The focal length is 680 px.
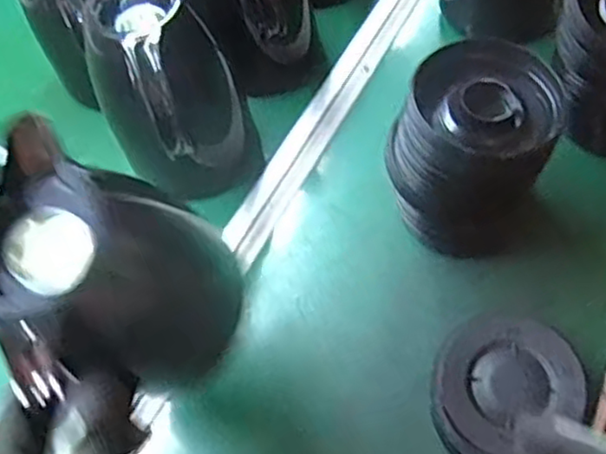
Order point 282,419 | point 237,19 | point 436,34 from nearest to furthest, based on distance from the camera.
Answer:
point 282,419 < point 237,19 < point 436,34

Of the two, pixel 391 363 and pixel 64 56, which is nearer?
pixel 391 363

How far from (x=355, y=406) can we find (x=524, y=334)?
5.91 inches

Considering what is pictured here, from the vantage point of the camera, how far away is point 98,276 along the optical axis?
1.202 ft

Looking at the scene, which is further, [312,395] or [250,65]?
[250,65]

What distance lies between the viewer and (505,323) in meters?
0.54

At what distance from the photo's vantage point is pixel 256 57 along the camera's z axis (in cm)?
70.7

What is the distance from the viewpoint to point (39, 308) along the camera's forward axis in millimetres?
329

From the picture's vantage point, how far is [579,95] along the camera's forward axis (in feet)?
1.99

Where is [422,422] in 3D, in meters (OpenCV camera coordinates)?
(0.096, 0.156, 0.544)

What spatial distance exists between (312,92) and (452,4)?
18.9cm

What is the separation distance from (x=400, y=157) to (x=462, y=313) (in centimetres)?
15.1

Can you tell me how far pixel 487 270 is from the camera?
1.933 feet

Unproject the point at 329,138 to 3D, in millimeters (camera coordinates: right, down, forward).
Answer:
(29, -93, 707)

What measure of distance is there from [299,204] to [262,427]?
0.698 feet

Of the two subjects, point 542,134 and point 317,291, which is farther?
point 317,291

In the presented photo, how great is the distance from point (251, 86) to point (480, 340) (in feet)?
1.16

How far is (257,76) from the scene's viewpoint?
2.338 feet

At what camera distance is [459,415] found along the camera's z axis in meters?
0.51

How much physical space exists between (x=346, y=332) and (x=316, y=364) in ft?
0.13

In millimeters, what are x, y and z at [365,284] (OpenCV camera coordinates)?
(58, 52, 621)

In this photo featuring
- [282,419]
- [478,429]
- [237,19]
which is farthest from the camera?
[237,19]

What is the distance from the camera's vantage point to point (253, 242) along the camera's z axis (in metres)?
0.64
